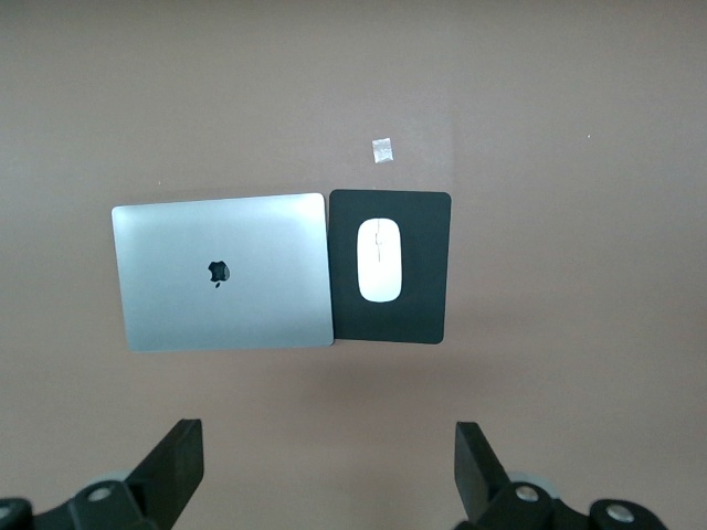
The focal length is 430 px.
the white mouse left or right of hand - right
the white mouse distance along gripper axis - 42.1 cm
the white mouse vertical misalignment, end effector frame - up by 4.0 cm
